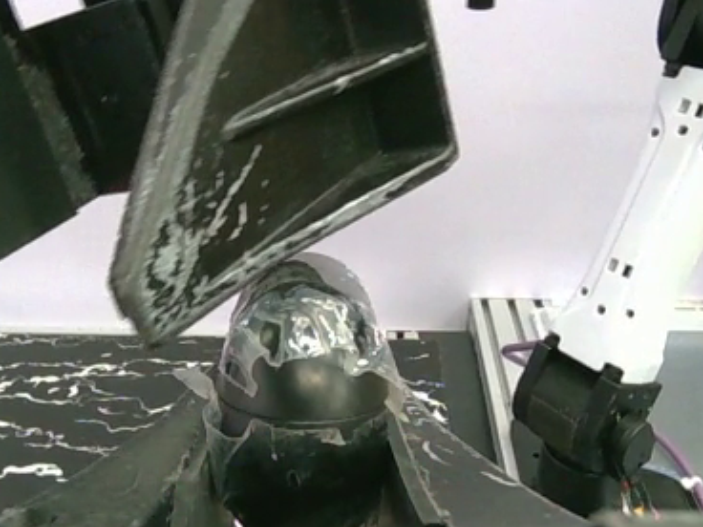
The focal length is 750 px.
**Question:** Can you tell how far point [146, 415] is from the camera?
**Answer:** 68.4 centimeters

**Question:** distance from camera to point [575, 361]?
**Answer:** 49.6 centimeters

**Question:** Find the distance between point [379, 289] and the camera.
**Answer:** 85.7 centimeters

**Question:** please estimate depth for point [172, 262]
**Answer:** 11.0 centimeters

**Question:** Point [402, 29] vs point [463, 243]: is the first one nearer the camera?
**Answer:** yes

